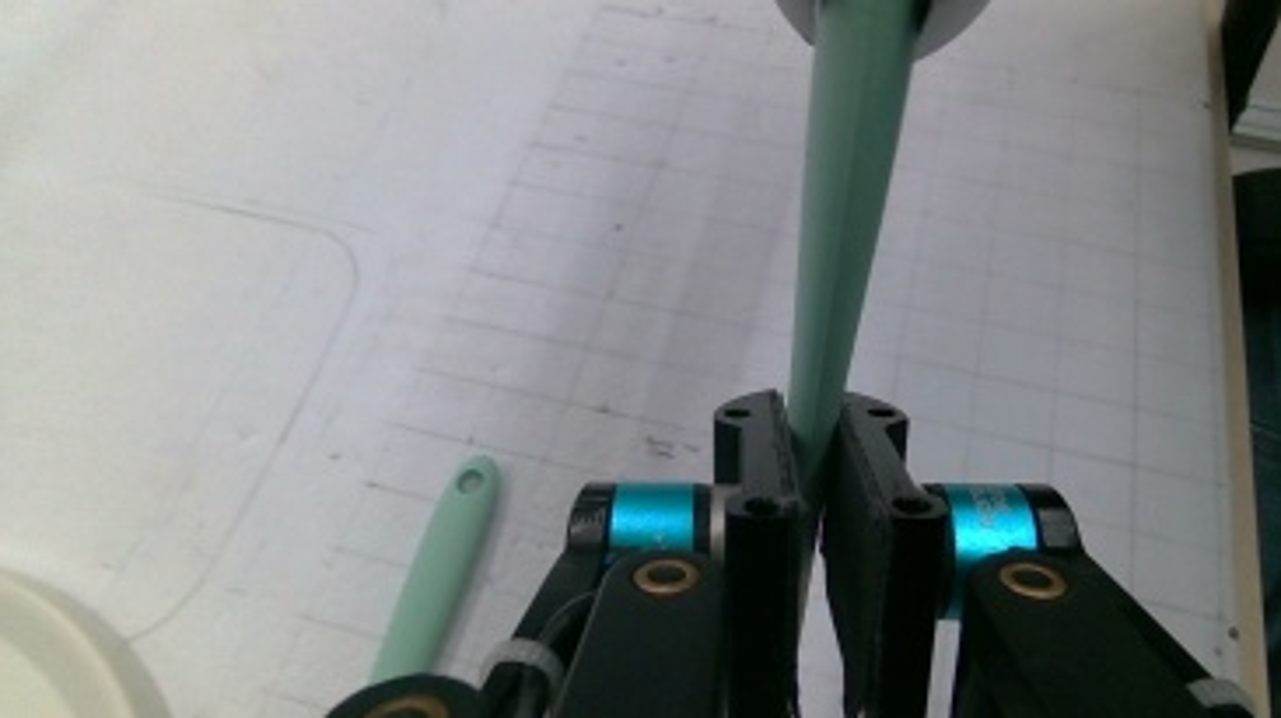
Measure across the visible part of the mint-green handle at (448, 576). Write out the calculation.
Physical size ≈ 1.6 cm
Edges: (413, 562), (468, 584)
Size in pixels = √((468 − 413)² + (584 − 562)²) = 59 px
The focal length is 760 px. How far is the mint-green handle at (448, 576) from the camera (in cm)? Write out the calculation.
Depth = focal length × physical size ÷ size in pixels = 760 × 1.6 ÷ 59 = 20.6 cm
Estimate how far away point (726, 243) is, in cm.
25.4
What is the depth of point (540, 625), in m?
0.069
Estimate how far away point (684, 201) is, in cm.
26.3
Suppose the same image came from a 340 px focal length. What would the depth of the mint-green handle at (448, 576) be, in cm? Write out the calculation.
Depth = focal length × physical size ÷ size in pixels = 340 × 1.6 ÷ 59 = 9.2 cm
